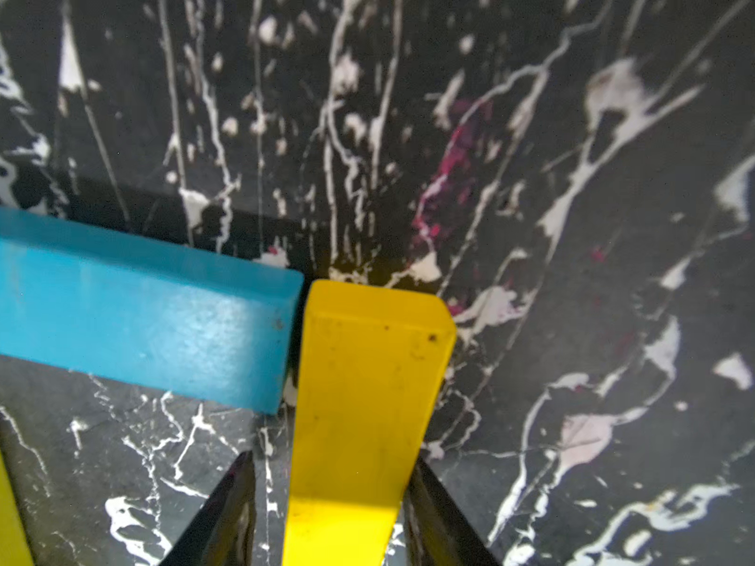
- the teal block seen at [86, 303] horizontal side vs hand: left
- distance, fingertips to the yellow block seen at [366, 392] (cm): 4.2
